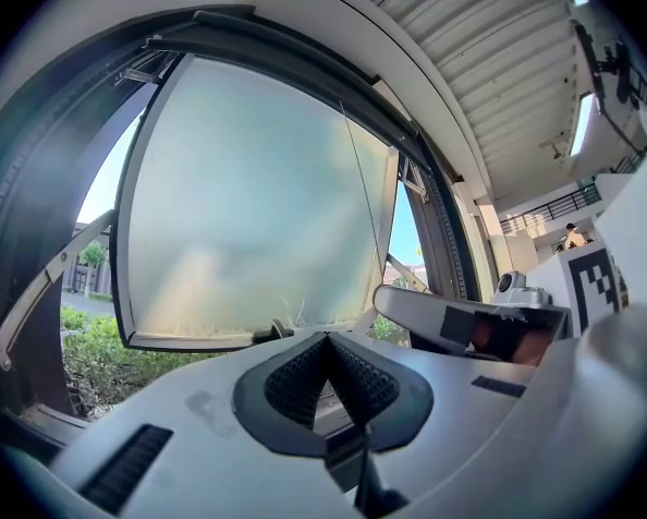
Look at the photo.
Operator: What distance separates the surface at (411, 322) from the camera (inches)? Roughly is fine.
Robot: Roughly 4 inches.
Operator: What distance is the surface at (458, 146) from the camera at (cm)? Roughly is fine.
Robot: Roughly 119 centimetres.
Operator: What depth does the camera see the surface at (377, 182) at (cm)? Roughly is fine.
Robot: Roughly 59 centimetres.
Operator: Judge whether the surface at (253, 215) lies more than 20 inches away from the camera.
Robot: No.
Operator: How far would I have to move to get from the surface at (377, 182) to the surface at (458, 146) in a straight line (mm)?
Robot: Roughly 1567 millimetres.
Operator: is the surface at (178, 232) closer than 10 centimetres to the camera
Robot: No.
